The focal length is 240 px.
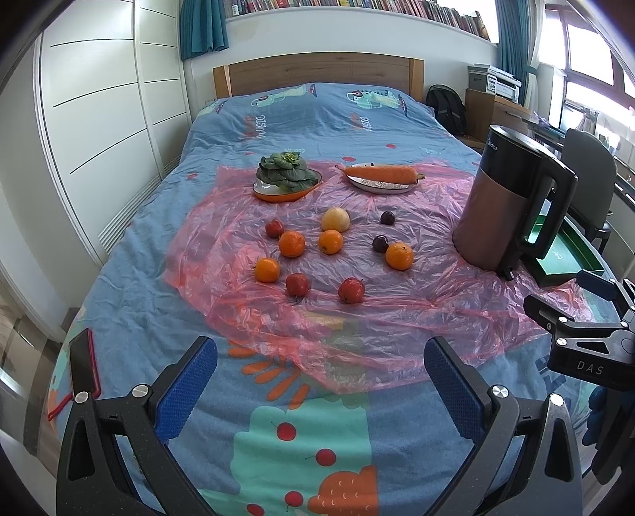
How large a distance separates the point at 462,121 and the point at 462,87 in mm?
401

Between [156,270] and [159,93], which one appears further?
[159,93]

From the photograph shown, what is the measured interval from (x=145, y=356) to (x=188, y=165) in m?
0.826

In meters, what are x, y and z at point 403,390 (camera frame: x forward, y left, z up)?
(0.231, -0.092, -0.134)

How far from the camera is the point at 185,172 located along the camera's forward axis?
30.34 inches

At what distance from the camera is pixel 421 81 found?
4.370ft

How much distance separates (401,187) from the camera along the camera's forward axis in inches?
21.80

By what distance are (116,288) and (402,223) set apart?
0.592 m

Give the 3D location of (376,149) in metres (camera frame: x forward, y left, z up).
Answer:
(0.803, -0.214, 0.437)

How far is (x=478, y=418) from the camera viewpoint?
0.179 ft

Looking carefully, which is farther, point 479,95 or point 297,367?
point 479,95

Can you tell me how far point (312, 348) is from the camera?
0.277 metres

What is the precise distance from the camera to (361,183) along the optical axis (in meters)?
0.542

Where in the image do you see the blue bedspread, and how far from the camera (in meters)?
(158, 317), 0.318 meters

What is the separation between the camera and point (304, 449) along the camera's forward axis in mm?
194

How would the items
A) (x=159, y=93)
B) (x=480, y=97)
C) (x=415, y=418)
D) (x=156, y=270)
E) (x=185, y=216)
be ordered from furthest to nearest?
(x=480, y=97) → (x=159, y=93) → (x=185, y=216) → (x=156, y=270) → (x=415, y=418)

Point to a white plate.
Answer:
(377, 186)

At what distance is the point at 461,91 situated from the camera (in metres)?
1.386

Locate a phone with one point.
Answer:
(83, 364)

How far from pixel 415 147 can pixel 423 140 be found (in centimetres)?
15.7

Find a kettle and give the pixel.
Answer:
[512,202]

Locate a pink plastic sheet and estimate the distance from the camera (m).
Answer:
[397,329], 0.287 m

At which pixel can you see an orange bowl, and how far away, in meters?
[280,197], 0.518 meters
